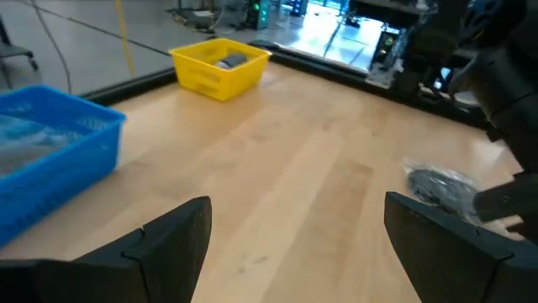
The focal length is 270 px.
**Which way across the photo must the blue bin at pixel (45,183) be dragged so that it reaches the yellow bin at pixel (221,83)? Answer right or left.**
right

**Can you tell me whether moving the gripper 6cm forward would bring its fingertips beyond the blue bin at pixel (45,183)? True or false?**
false

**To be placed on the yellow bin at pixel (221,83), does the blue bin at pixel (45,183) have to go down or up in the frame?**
up

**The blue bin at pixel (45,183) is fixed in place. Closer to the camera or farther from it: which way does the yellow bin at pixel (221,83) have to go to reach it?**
closer

